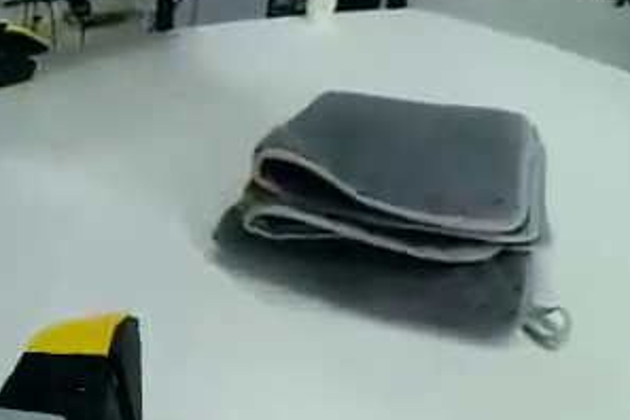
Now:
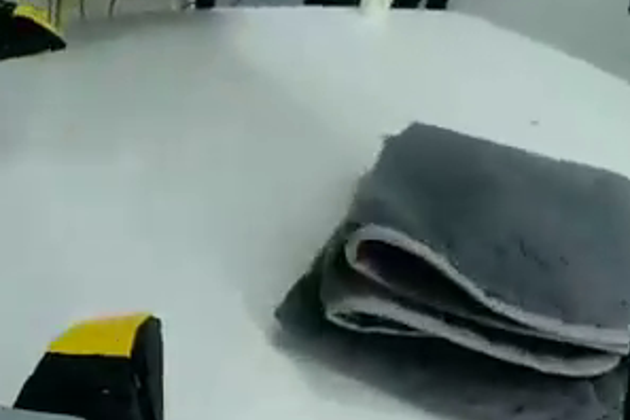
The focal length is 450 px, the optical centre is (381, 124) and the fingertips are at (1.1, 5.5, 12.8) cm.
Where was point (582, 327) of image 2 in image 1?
[448, 216]
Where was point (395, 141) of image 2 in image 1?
[313, 103]
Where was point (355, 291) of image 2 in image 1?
[263, 203]
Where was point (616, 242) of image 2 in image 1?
[494, 156]
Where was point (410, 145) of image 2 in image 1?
[321, 104]
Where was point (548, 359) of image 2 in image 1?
[426, 248]
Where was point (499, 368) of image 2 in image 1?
[382, 258]
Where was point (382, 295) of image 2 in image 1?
[282, 203]
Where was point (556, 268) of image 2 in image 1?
[435, 176]
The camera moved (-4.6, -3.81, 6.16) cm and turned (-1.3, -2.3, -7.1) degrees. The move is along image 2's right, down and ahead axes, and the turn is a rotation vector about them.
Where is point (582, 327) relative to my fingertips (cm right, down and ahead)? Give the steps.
In image 1: (448, 216)
Lens distortion: too large to triangulate
Depth ≈ 15.8 cm
Right of the camera ≈ 8.3 cm
Down from the camera ≈ 8.4 cm
Offset = (right, down, depth) - fingertips = (8.3, 8.4, 15.8) - (1.1, 5.5, 12.8) = (7.2, 2.9, 3.0) cm
Between the fingers? no
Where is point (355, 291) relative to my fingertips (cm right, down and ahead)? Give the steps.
In image 1: (263, 203)
Lens distortion: small
With the camera's turn undone = (263, 203) rotated by (1.3, 2.3, 7.1) degrees = (274, 178)
Parallax in y = 178 - 291 = -113 px
Pixels from centre = 178 - 124 = 54 px
Depth = (focal length * move down - pixels from centre * move ahead) / parallax = (450 * (-3.81) - 54 * 6.16) / (-113) = (-1714.5 - 332.64) / (-113) = -2047.14 / (-113) = 18.1 cm
Right of the camera ≈ -1.1 cm
Down from the camera ≈ 7.1 cm
Offset = (right, down, depth) - fingertips = (-1.1, 7.1, 18.1) - (1.1, 5.5, 12.8) = (-2.2, 1.6, 5.3) cm
Between the fingers? no
